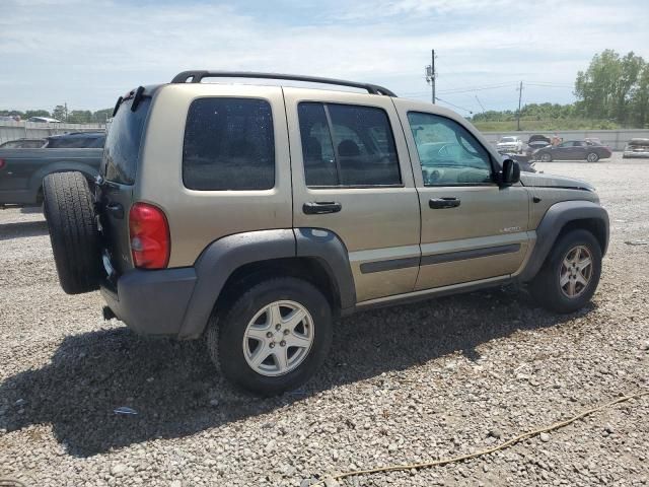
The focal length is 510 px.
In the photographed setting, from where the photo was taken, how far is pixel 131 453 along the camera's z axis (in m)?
2.70

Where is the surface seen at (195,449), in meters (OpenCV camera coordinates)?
(-0.70, 1.11, 2.74)

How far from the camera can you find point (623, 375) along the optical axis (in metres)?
3.50

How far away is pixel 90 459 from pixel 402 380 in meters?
1.95

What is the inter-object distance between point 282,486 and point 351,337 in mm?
1774

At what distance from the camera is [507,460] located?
8.71ft

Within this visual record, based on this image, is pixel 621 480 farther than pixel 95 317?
No

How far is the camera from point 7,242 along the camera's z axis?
329 inches

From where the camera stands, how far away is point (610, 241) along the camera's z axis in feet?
24.9

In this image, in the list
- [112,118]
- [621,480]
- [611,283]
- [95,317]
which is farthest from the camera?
[611,283]

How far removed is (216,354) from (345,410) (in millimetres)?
859

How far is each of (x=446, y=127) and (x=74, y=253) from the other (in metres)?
2.82

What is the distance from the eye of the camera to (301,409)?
3.13 metres

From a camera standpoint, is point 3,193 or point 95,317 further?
point 3,193

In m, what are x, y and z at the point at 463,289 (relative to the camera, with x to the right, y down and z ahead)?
(1.12, 0.37, 4.08)

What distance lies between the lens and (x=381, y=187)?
3506mm

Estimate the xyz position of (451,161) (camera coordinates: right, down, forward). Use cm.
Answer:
(100, -64, 397)

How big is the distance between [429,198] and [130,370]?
8.02 ft

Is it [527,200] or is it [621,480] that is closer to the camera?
[621,480]

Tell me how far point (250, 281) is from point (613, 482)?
2.18m

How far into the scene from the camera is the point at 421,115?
12.6 feet

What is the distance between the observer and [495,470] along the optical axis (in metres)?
2.59

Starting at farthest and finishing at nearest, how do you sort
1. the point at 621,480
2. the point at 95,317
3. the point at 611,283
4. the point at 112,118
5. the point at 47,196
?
the point at 611,283 → the point at 95,317 → the point at 112,118 → the point at 47,196 → the point at 621,480
